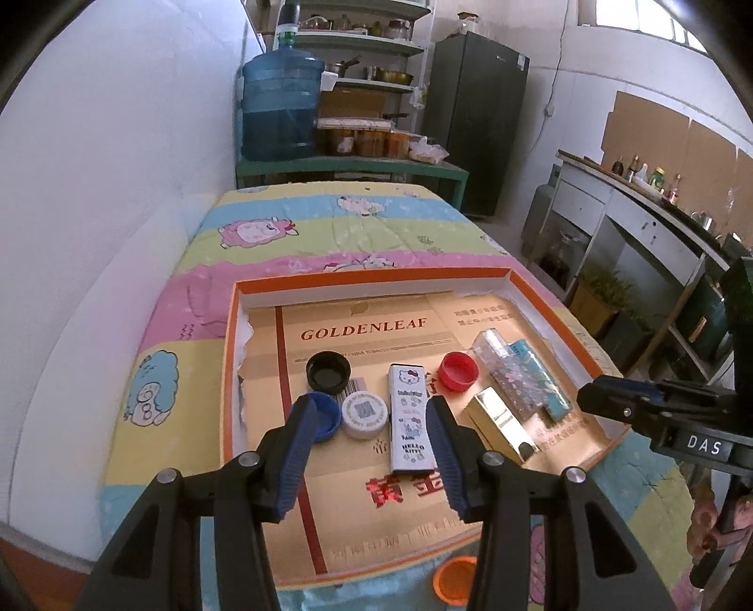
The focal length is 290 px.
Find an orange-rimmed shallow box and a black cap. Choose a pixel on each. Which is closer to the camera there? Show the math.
Orange-rimmed shallow box: at (377, 274), depth ≈ 27.0 cm
Black cap: at (328, 372), depth ≈ 19.9 cm
Comparison: 19.9 < 27.0
Closer to the camera: black cap
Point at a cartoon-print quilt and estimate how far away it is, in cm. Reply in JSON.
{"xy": [330, 231], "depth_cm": 39.9}
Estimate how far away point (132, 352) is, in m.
0.199
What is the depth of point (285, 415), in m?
0.177
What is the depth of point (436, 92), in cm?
147.5
